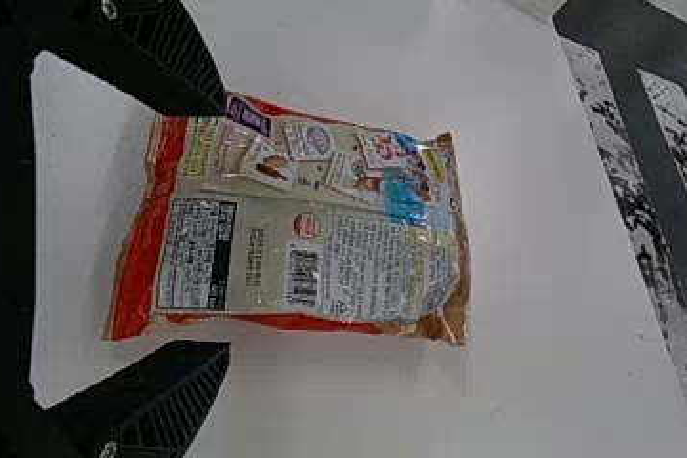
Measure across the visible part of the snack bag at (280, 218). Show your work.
Physical span ≈ 19.6 cm
Edge pixels: (138, 216), (462, 221)
Apparent span = √((462 − 138)² + (221 − 216)²) = 324 px
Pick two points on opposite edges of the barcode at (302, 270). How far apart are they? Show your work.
Physical span ≈ 3.0 cm
Edge pixels: (302, 250), (302, 306)
Apparent span = 306 − 250 = 56 px
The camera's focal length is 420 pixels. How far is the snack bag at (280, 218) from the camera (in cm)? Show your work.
Distance from the camera = focal length × physical span / apparent span = 420 × 19.6 / 324 = 25.4 cm
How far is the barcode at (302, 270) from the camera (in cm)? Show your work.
Distance from the camera = focal length × physical span / apparent span = 420 × 3.0 / 56 = 22.5 cm
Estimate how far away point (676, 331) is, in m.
1.590
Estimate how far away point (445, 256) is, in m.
0.258
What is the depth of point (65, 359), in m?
0.207
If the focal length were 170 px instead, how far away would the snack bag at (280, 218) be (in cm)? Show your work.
Distance from the camera = focal length × physical span / apparent span = 170 × 19.6 / 324 = 10.3 cm
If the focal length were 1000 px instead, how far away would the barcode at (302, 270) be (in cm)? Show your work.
Distance from the camera = focal length × physical span / apparent span = 1000 × 3.0 / 56 = 53.6 cm
